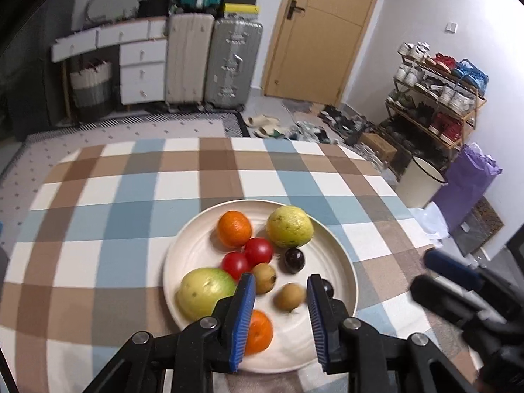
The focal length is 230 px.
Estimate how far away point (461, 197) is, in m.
0.993
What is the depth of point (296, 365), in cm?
15.9
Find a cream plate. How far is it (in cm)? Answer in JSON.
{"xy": [196, 247], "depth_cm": 23.4}
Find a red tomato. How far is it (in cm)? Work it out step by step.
Location: (258, 248)
Opposite edges: (245, 254), (272, 247)
Apparent span = sqrt((272 - 245)**2 + (254 - 247)**2) = 28 px
Actual span ~ 2.9 cm
Distance from the camera = focal length * actual span / apparent span = 230 * 2.9 / 28 = 23.8 cm
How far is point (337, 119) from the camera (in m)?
1.772
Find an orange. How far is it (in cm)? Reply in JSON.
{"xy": [260, 334], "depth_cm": 16.6}
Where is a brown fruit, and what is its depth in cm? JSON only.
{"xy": [264, 273], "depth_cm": 20.8}
